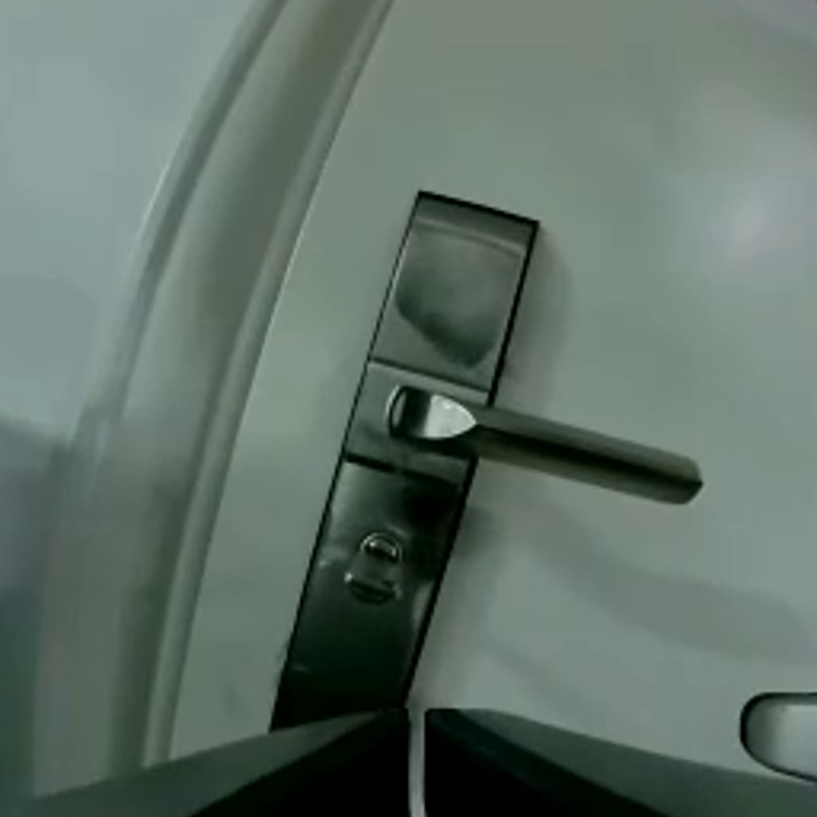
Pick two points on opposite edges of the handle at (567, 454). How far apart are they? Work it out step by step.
Actual size ≈ 13.1 cm
Edge pixels: (387, 409), (700, 487)
Size in the image = √((700 − 387)² + (487 − 409)²) = 323 px
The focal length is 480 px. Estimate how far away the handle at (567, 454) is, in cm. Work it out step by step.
Depth = focal length × actual size ÷ size in the image = 480 × 13.1 ÷ 323 = 19.5 cm
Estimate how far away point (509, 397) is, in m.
0.246
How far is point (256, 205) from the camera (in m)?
0.260
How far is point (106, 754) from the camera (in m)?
0.265
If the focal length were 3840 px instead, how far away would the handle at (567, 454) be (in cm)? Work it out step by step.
Depth = focal length × actual size ÷ size in the image = 3840 × 13.1 ÷ 323 = 155.7 cm
